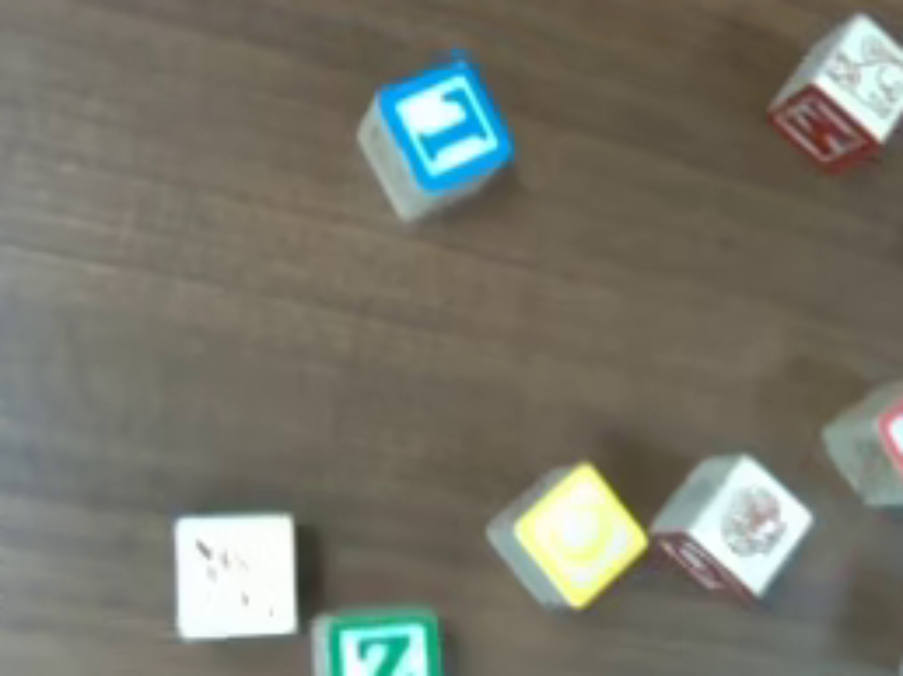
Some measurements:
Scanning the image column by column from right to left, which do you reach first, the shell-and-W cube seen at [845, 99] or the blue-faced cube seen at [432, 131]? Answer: the shell-and-W cube
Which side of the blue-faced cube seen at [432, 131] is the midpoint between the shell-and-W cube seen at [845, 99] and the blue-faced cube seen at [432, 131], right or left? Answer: right
